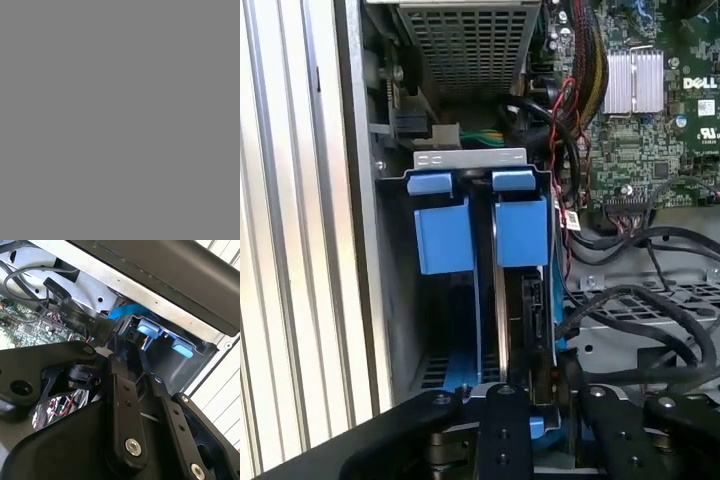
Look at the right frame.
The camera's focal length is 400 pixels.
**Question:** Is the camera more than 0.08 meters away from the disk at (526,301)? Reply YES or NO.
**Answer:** YES

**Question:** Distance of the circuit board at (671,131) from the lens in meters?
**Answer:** 0.286

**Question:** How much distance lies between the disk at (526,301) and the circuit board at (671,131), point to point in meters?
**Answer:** 0.203

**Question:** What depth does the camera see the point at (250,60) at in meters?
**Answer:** 0.298

